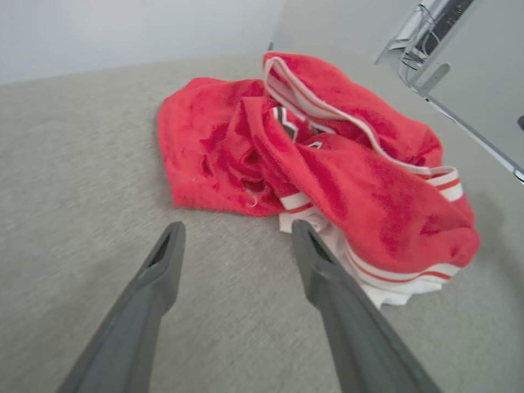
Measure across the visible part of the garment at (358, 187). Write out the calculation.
Real span ≈ 25.9 cm
Opposite edges: (173, 95), (478, 247)
Apparent span = sqrt((478 - 173)^2 + (247 - 95)^2) = 341 px
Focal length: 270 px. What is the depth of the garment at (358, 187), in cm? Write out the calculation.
Depth = focal length * real span / apparent span = 270 * 25.9 / 341 = 20.5 cm
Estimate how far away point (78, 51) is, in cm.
34.3
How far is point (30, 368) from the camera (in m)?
0.115
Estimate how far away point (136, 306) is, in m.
0.073
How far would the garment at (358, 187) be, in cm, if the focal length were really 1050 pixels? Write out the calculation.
Depth = focal length * real span / apparent span = 1050 * 25.9 / 341 = 79.8 cm
